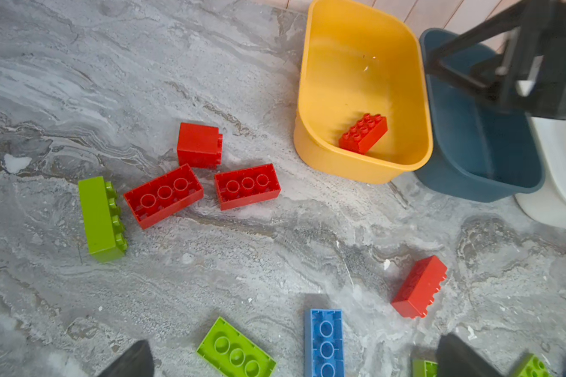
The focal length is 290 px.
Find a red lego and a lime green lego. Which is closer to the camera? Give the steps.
Red lego: pixel (173, 192), depth ≈ 27.7 cm
Lime green lego: pixel (227, 349), depth ≈ 24.4 cm
Comparison: 24.4 < 27.7
Answer: lime green lego
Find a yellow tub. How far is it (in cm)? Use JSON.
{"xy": [361, 70], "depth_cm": 44.3}
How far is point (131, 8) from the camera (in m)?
0.378
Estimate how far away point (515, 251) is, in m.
0.390
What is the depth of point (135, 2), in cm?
38.4
